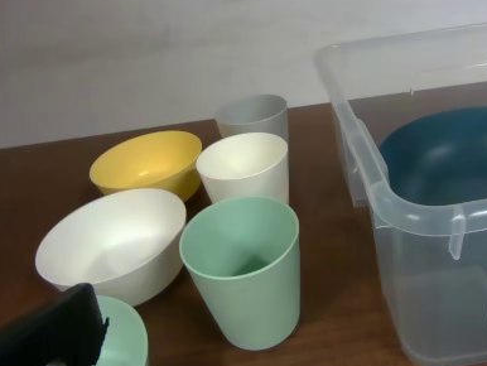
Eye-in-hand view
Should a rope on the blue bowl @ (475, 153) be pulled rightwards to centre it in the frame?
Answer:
no
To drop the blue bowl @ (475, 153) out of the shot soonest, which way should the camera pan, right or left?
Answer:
left
